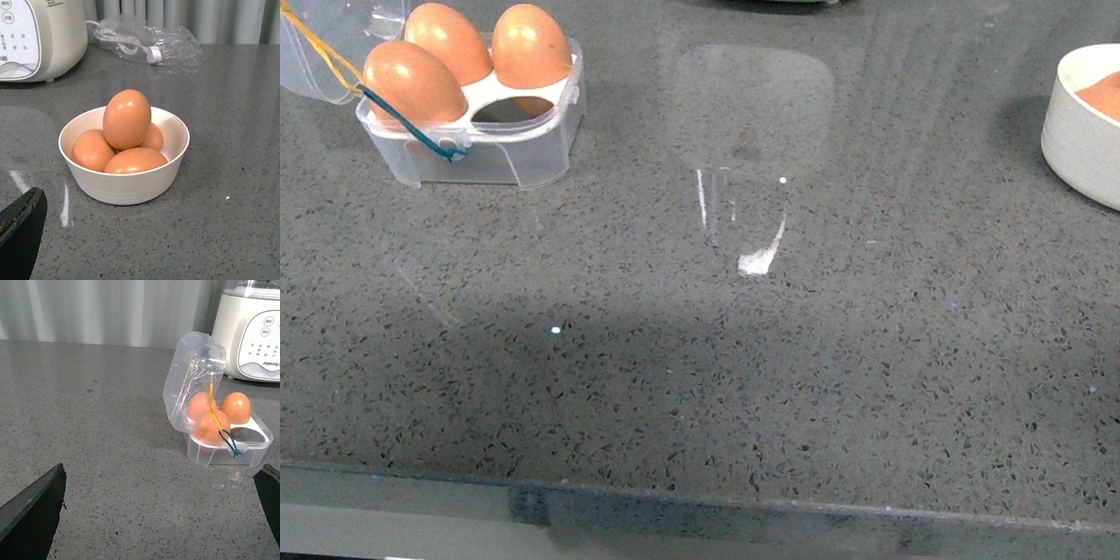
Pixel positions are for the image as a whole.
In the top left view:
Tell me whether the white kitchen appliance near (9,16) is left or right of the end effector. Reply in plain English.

Measured against the claw, the white kitchen appliance near (9,16) lies left.

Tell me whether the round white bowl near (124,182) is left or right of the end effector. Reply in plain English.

Measured against the claw, the round white bowl near (124,182) lies left.

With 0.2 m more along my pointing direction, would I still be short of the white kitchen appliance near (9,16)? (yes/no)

yes

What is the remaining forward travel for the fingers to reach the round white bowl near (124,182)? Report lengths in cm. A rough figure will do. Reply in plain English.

Along where the gripper points, the separation between its tips and the round white bowl near (124,182) is 11 cm.

